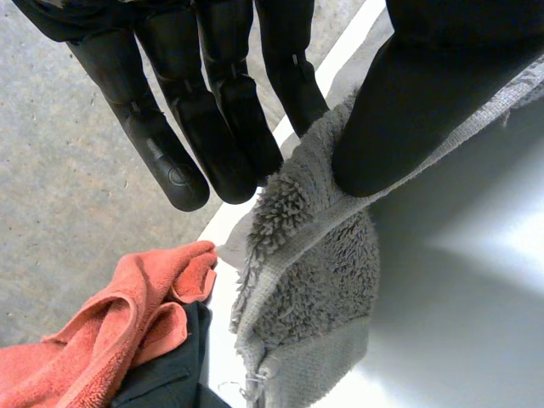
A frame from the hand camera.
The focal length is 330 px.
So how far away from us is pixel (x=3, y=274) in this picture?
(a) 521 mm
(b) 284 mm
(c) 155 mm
(a) 521 mm
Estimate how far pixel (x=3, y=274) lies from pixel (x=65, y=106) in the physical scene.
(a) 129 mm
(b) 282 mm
(b) 282 mm
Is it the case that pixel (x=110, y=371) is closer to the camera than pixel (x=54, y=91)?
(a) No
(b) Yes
(b) Yes
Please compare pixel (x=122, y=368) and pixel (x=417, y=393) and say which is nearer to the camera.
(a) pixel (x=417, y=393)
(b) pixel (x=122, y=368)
(a) pixel (x=417, y=393)
